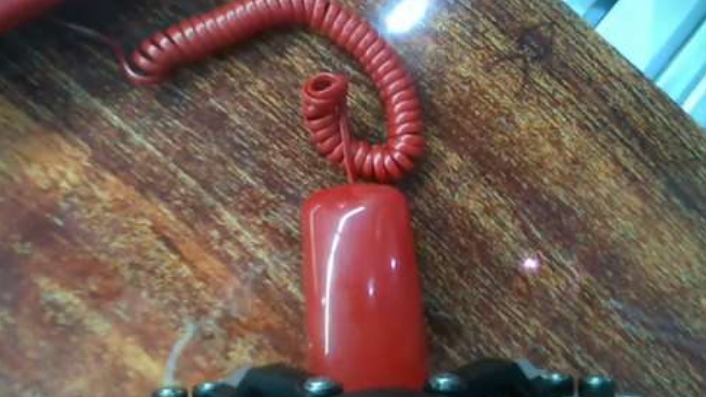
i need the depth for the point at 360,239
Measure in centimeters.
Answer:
25.9 cm.
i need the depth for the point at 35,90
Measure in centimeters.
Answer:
28.1 cm.
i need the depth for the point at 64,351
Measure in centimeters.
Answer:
27.7 cm.
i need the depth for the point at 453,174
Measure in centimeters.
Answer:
29.3 cm.
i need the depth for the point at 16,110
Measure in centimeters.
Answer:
28.0 cm.
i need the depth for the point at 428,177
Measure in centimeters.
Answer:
29.2 cm.
